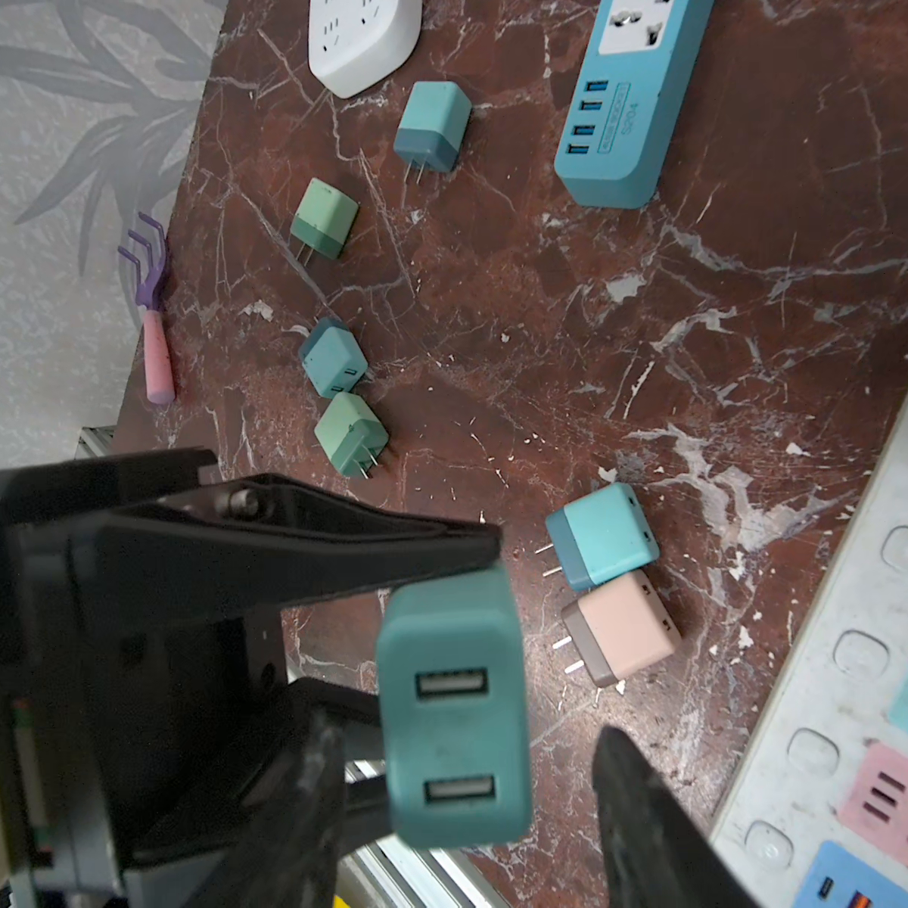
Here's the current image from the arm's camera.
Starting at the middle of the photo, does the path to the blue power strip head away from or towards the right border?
towards
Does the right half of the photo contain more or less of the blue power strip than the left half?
more
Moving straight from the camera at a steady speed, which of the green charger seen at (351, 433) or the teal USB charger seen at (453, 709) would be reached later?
the green charger
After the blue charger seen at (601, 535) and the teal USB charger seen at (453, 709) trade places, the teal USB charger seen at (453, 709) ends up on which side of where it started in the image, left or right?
right
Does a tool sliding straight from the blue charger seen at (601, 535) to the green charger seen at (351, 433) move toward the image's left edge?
yes
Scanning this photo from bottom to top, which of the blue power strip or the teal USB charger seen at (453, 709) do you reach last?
the blue power strip
